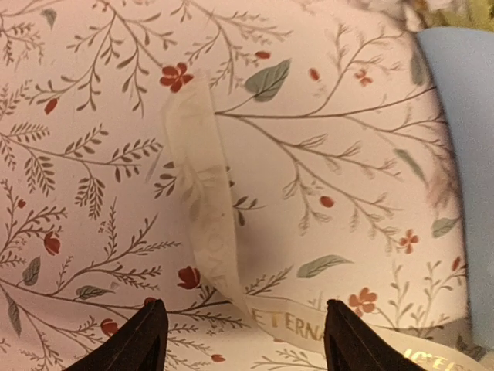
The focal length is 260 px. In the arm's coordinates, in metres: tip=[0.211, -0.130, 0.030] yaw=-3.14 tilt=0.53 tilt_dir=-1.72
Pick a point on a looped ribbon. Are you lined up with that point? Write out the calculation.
Looped ribbon: at (189, 120)
Going straight down, the gripper lands at: (240, 289)
Error right in the image ≈ -0.026 m
Error up in the image ≈ 0.086 m
Image right, in the arm's axes = (cos(yaw), sin(yaw)) = (cos(-3.14), sin(-3.14)) = (-1.000, -0.002)
Image up, in the arm's axes = (-sin(yaw), cos(yaw)) = (0.002, -1.000)
Move = error right · image right + error up · image up = -0.026 · (-1.000, -0.002) + 0.086 · (0.002, -1.000) = (0.026, -0.086) m
Target = tip + move = (0.211, -0.130) + (0.026, -0.086) = (0.237, -0.216) m
Distance to move = √(0.026² + (-0.086)²) = 0.090 m
Lined up (within 0.02 m)? 0.090 ≥ 0.02, so no
